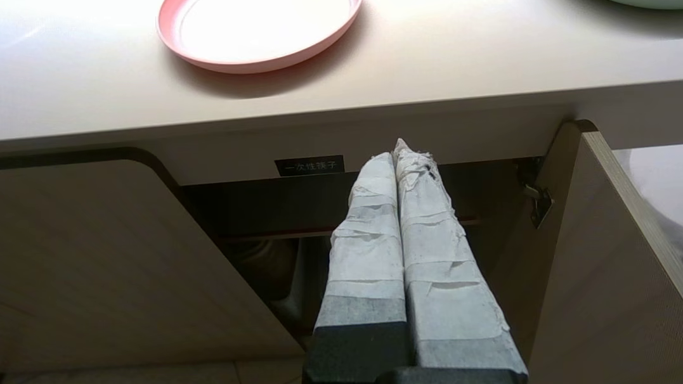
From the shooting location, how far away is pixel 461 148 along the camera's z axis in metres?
0.379

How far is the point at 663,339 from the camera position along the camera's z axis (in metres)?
0.284

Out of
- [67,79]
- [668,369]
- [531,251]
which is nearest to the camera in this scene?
[668,369]

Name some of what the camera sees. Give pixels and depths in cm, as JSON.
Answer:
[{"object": "open cabinet", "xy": [259, 254], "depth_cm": 86.1}, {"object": "counter", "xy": [462, 63], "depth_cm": 34.2}, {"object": "dish", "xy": [260, 12], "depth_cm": 40.6}]

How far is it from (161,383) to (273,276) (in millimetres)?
524

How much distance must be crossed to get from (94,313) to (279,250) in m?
0.352

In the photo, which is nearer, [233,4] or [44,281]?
[233,4]

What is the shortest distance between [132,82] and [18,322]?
643 millimetres

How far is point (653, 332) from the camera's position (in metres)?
0.294

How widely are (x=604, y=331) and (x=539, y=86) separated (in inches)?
9.12

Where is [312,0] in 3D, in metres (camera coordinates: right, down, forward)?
(-0.028, -0.191, 0.406)

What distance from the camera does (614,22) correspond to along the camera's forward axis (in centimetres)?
35.1

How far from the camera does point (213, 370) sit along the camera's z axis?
113.5cm

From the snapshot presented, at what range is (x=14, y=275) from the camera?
57.9 cm

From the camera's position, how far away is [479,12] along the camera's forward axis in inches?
14.85

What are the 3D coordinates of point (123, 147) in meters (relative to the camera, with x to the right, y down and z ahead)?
(-0.193, -0.040, 0.370)

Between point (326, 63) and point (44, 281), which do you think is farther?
point (44, 281)

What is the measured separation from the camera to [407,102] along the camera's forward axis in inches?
12.76
